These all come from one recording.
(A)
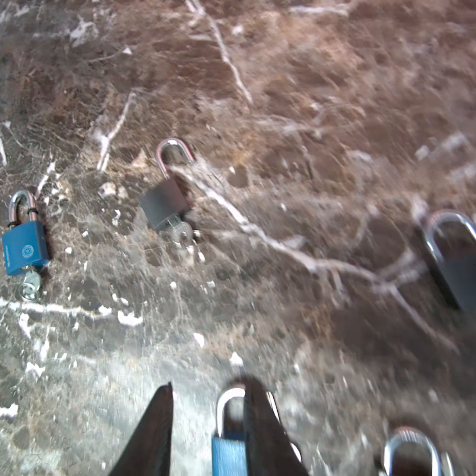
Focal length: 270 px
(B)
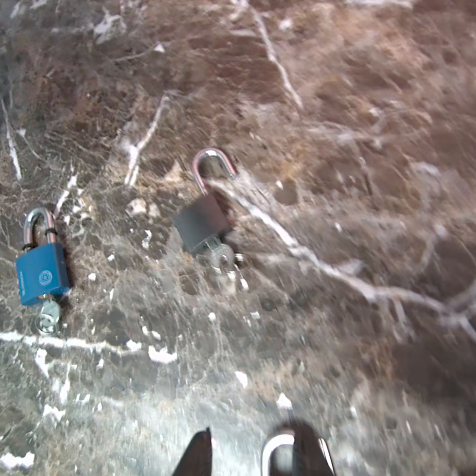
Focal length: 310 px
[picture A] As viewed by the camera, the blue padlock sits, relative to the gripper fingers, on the left.
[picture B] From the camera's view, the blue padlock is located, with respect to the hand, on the left.
